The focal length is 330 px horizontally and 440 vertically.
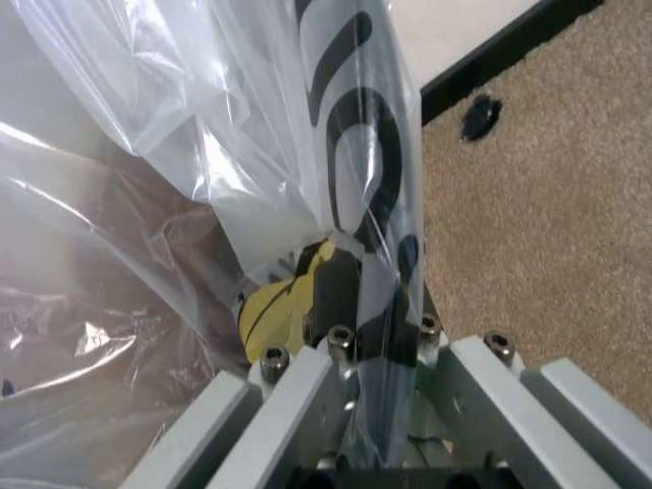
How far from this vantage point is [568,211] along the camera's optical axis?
35.9 centimetres

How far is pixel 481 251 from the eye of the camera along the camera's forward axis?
0.41 meters

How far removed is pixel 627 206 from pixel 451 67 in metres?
0.23

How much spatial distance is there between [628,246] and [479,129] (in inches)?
7.74

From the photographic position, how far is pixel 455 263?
41.9 centimetres

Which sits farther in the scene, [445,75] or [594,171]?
[445,75]

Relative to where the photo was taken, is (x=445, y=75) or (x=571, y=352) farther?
(x=445, y=75)

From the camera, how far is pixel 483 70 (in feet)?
1.48

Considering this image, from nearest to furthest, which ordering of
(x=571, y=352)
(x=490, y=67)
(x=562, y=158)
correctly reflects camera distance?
1. (x=571, y=352)
2. (x=562, y=158)
3. (x=490, y=67)

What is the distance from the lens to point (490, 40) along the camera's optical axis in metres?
0.43

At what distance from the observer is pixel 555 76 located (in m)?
0.41

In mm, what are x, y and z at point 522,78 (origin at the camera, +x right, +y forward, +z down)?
(263, 434, -167)

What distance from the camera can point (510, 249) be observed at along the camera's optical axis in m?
0.38

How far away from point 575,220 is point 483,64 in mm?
197

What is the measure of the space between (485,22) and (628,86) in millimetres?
162

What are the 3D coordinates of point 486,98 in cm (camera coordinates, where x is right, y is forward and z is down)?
(22.6, 45.5, -15.5)

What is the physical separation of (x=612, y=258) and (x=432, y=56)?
27.0cm

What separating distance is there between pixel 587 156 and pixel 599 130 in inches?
1.01

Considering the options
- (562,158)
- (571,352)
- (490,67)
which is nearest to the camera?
(571,352)

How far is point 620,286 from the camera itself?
312 millimetres

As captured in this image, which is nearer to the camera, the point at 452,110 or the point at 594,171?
the point at 594,171

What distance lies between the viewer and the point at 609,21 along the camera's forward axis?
1.282ft

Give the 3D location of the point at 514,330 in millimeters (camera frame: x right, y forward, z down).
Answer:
(206, 353, 67)
